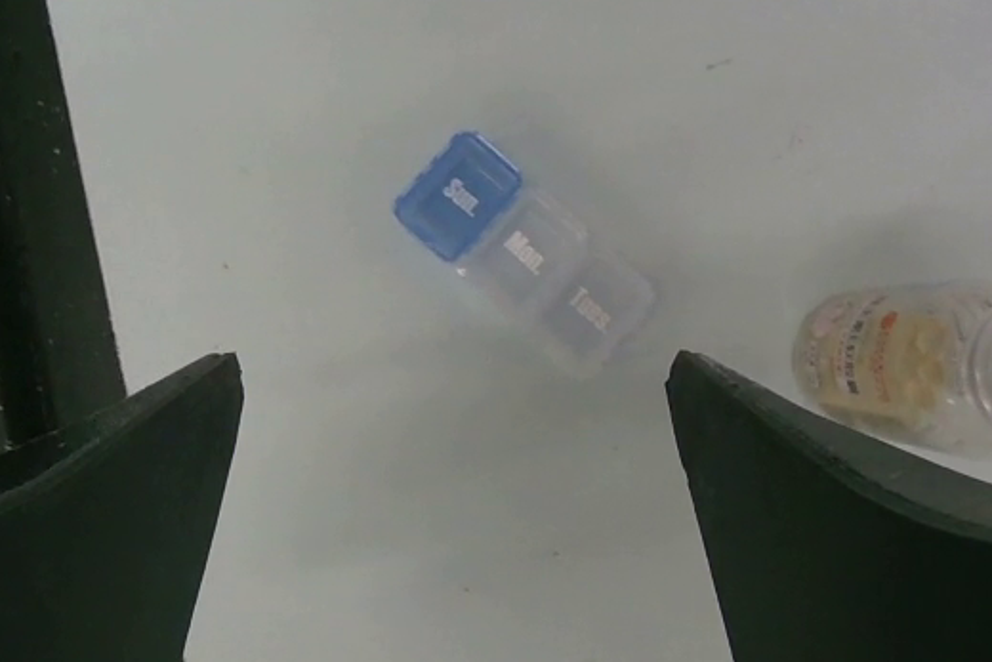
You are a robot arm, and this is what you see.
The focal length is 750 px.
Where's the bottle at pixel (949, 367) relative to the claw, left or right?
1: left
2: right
2
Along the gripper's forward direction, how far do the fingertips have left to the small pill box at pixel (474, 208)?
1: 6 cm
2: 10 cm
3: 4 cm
2
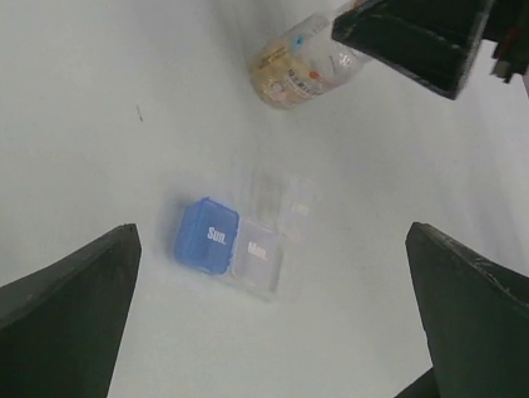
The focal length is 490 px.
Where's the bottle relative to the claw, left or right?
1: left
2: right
2
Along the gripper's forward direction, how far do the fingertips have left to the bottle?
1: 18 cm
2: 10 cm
1
